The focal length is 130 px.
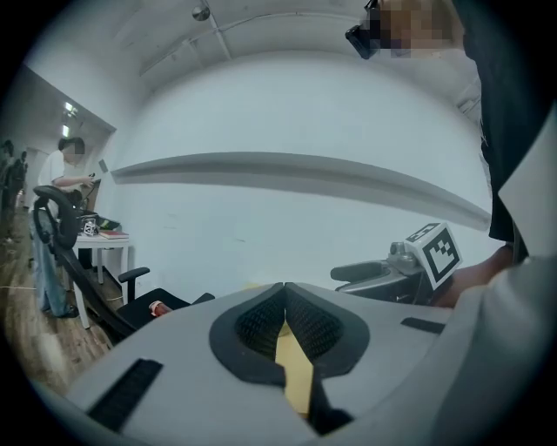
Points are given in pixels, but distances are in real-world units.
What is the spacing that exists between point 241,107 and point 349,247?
3.863 ft

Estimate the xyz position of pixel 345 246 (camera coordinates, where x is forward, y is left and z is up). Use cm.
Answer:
(72.5, -38.7, -15.3)

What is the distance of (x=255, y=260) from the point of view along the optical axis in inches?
29.77

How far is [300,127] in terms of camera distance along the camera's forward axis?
2.171 feet

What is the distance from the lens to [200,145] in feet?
2.355

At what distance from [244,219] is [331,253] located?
0.557 meters

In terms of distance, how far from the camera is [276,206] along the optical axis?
787 millimetres

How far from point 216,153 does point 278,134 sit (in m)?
0.388

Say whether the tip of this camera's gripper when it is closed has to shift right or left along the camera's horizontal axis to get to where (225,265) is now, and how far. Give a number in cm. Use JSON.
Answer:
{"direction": "left", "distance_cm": 35.1}

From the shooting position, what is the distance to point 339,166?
0.691 meters

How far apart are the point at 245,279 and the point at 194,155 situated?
0.867 m

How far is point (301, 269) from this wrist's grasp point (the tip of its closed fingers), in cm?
66.8

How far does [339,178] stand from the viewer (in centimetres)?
77.8

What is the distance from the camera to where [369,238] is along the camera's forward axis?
719 mm

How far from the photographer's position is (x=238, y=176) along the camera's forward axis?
0.834 metres

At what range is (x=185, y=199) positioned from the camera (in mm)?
854

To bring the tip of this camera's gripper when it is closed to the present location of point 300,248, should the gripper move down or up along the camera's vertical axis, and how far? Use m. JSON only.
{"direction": "down", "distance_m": 0.106}

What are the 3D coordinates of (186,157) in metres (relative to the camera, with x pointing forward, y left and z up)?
(0.748, 0.653, 0.446)

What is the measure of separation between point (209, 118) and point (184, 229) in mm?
832

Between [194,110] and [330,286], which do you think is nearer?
[330,286]

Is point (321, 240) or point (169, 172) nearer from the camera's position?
point (321, 240)

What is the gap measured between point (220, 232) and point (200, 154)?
52.2 centimetres

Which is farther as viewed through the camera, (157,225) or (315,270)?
(157,225)

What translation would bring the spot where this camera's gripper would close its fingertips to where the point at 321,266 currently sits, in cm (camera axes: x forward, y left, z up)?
(61.1, -22.9, -21.3)

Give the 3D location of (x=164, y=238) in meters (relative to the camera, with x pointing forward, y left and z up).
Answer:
(0.832, 0.917, -0.135)
